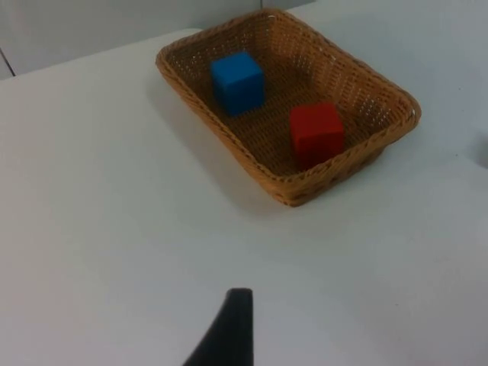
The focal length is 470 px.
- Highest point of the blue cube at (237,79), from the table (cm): 6
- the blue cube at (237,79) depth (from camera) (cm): 55
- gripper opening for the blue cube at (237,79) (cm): 7
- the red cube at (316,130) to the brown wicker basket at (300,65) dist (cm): 18
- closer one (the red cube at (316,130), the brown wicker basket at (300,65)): red cube
